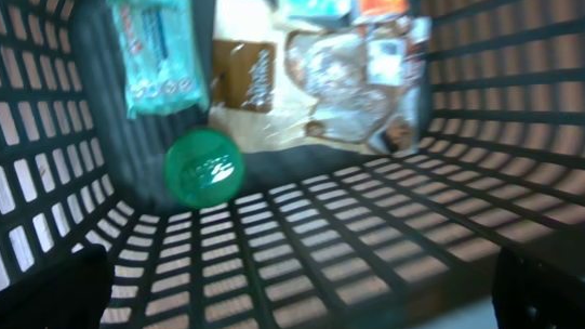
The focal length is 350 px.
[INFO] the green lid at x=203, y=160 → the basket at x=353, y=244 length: 5.3 in.
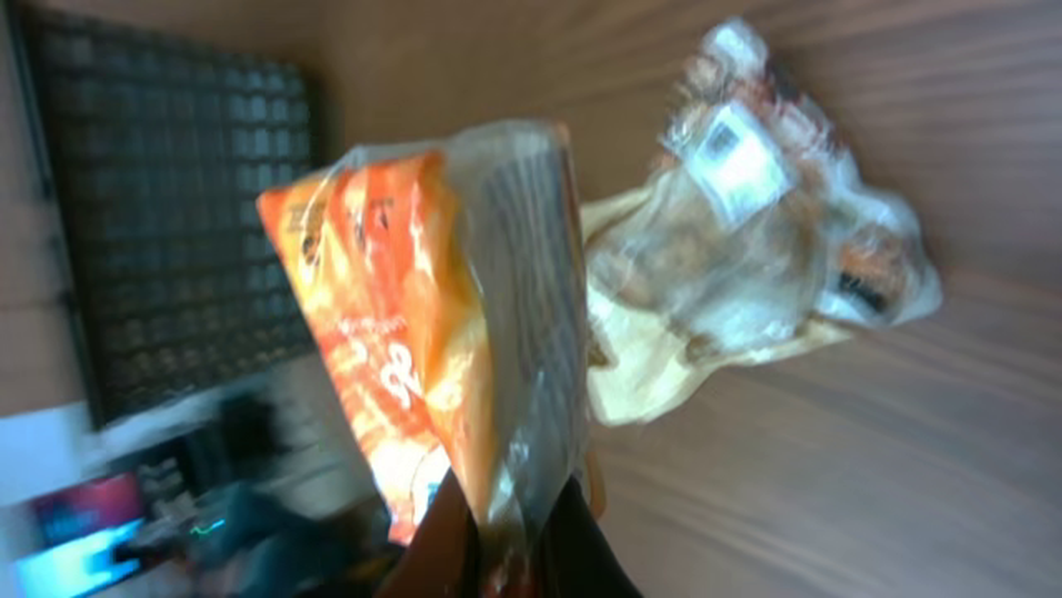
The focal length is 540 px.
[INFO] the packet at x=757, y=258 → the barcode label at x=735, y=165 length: 1.8 in.
